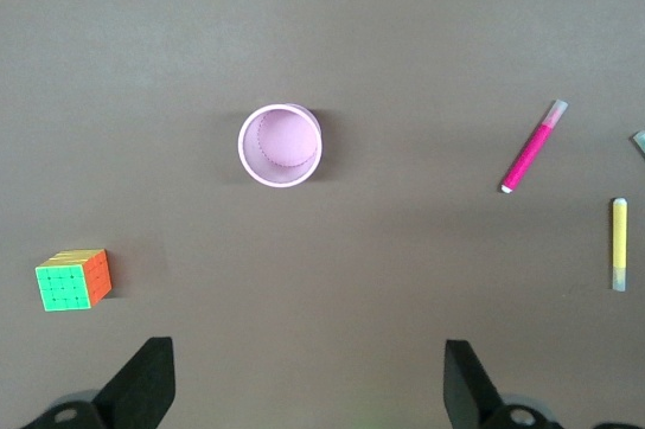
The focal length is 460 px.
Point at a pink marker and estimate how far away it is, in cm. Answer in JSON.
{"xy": [531, 147], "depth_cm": 59.3}
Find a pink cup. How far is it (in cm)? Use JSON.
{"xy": [243, 145], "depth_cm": 49.6}
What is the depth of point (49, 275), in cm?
56.7
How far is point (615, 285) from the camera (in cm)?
64.1
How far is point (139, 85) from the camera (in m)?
0.57
